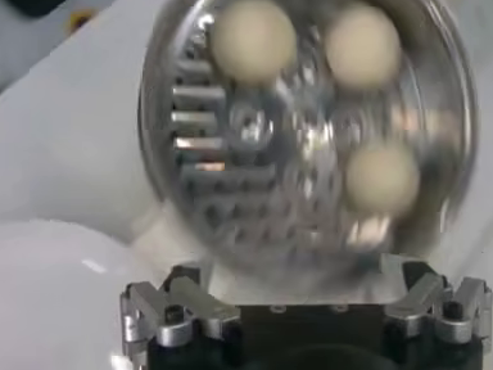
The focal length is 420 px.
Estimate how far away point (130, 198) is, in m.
0.491
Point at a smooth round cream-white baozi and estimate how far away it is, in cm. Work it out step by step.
Position in the image: (252, 32)
Edge pixels: (223, 71), (282, 11)
Size in the image = √((282 - 223)² + (71 - 11)²) = 84 px
Physical size ≈ 7.4 cm
Depth = focal length · physical size / size in the image = 420 · 7.4 / 84 = 37.0 cm
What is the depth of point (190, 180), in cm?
37.0
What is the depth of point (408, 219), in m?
0.400
